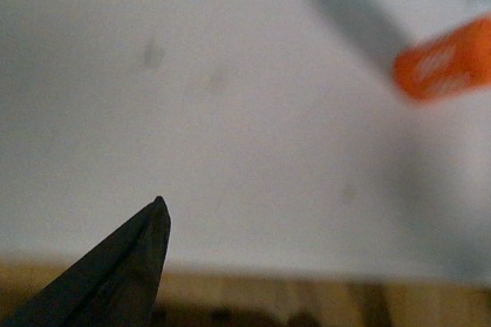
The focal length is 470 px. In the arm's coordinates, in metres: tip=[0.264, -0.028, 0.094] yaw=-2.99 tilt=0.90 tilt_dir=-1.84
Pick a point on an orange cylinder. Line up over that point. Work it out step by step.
Orange cylinder: pixel (478, 54)
Spot straight below the gripper: (162, 223)
Gap right in the picture ≈ 0.160 m
Gap up in the picture ≈ 0.104 m
Picture right, in the arm's axes = (cos(yaw), sin(yaw)) = (cos(-2.99), sin(-2.99)) = (-0.989, -0.151)
Picture up, in the arm's axes = (-sin(yaw), cos(yaw)) = (0.151, -0.989)
Move = gap right * picture right + gap up * picture up = 0.160 * (-0.989, -0.151) + 0.104 * (0.151, -0.989) = (-0.143, -0.127) m
Goal = tip + move = (0.264, -0.028) + (-0.143, -0.127) = (0.121, -0.155) m
Length of the move = sqrt((-0.143)^2 + (-0.127)^2) = 0.191 m
Lined up before moving (within 0.02 m)? 0.191 >= 0.02, so no
